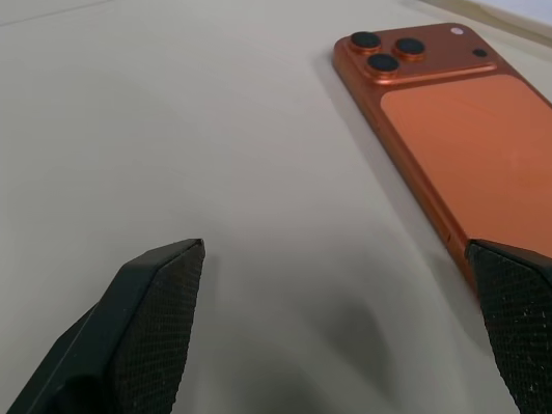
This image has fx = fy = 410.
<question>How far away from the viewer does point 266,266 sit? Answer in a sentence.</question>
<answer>I'd say 0.117 meters.</answer>
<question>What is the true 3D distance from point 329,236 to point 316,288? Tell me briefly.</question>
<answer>Around 0.018 meters.</answer>
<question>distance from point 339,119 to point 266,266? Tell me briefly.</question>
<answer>approx 0.072 meters</answer>
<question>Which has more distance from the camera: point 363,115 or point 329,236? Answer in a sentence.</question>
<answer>The farther one is point 363,115.</answer>
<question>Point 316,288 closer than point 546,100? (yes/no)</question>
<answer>yes</answer>
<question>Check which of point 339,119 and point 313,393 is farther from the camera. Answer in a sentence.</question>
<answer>The more distant is point 339,119.</answer>
